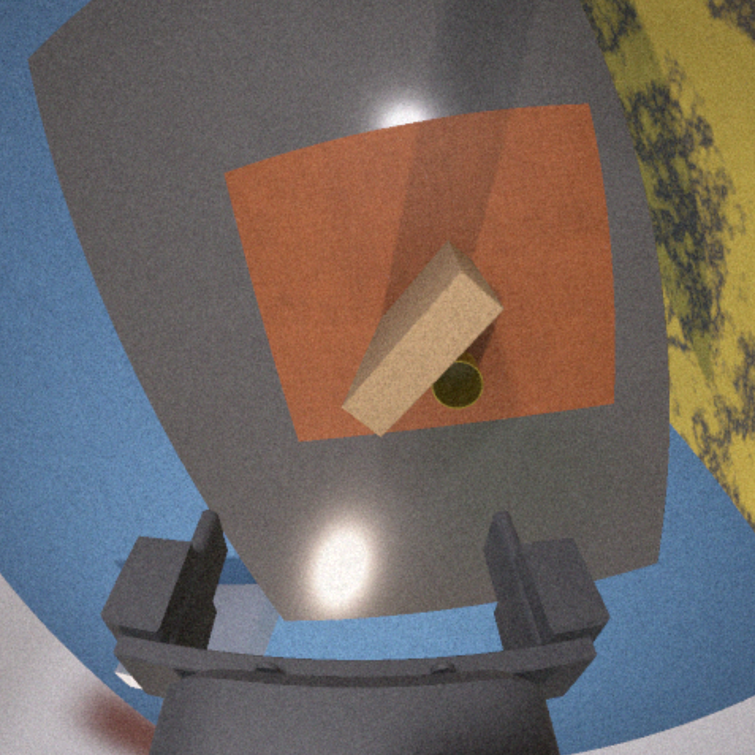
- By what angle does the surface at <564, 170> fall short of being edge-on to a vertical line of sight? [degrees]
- 90°.
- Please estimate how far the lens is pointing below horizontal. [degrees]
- 66°.
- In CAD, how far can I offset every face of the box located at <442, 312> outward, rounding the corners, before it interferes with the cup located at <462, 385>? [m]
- 0.043 m.
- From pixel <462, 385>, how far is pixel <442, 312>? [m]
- 0.274 m.
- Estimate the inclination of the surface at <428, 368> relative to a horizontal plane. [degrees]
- 0°.
